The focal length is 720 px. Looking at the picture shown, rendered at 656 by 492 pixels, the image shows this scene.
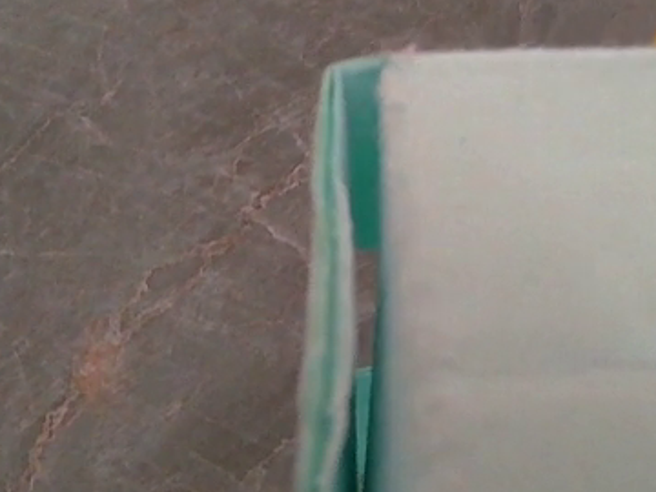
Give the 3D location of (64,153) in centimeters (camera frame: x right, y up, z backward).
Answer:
(-7.4, 2.5, -20.8)

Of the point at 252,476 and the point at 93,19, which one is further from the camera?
the point at 93,19

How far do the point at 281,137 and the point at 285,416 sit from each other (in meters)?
0.096

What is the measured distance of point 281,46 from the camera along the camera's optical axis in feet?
0.848

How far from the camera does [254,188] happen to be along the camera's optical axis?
212 millimetres

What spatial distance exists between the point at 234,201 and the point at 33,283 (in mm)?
58

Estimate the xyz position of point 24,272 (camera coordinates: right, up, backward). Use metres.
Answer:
(-0.075, -0.007, -0.180)

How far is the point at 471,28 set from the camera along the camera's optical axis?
0.290 m

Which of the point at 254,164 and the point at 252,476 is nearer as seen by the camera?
the point at 252,476

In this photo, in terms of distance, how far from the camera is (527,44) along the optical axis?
0.290 m

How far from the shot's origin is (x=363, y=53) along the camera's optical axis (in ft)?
0.870

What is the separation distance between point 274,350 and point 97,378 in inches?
1.66

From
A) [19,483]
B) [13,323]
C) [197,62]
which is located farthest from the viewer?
[197,62]

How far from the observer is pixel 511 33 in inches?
11.53

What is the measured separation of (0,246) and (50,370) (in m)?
0.039

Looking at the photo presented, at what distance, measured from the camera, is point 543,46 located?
291 mm

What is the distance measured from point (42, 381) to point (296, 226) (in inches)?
3.11

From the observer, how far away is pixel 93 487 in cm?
14.9

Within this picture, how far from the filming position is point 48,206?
0.195m

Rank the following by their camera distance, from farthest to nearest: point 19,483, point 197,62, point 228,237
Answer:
point 197,62 → point 228,237 → point 19,483

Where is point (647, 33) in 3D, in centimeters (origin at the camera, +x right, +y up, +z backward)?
(13.9, 9.2, -31.6)

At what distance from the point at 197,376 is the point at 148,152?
0.076m

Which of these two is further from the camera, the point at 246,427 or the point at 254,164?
the point at 254,164
